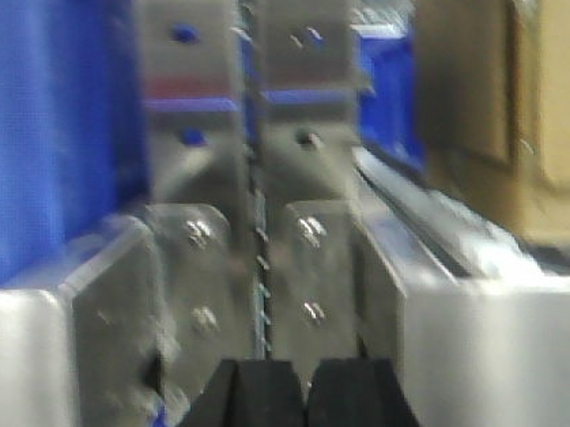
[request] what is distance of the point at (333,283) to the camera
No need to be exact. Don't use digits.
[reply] Thirty-five centimetres.
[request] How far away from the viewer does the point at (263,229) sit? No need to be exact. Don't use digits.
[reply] Thirty-five centimetres.
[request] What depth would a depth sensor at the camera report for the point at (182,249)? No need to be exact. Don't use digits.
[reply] Thirty-four centimetres.
